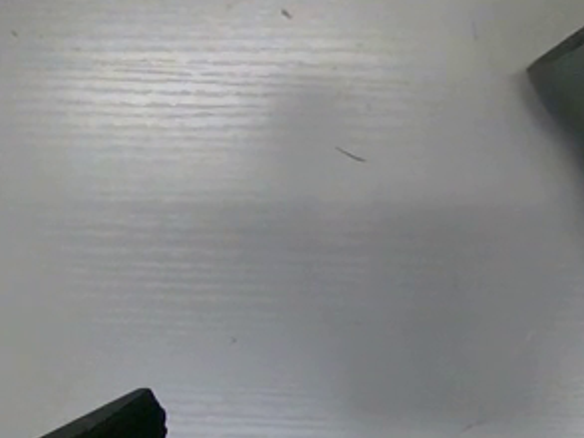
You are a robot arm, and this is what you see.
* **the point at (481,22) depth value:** 308 millimetres
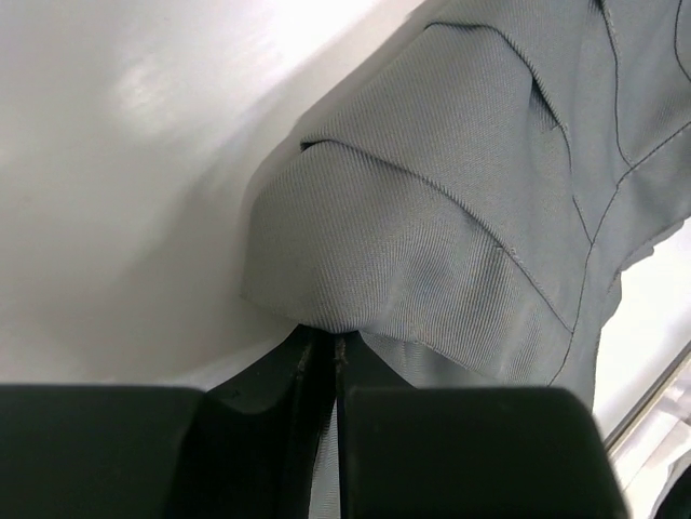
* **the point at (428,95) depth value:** 120 millimetres
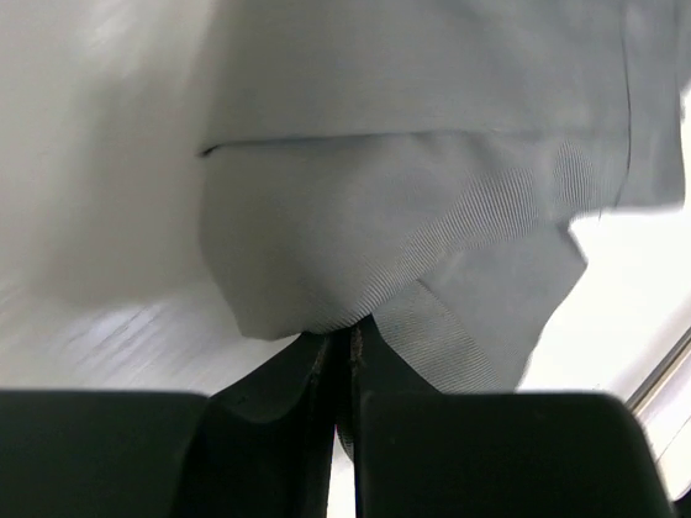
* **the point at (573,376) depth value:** 326 millimetres
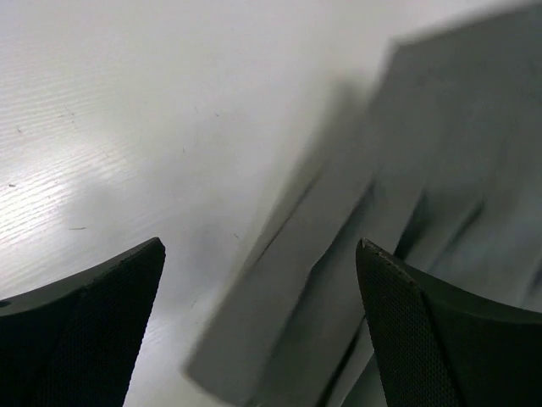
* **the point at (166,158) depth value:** 314 millimetres
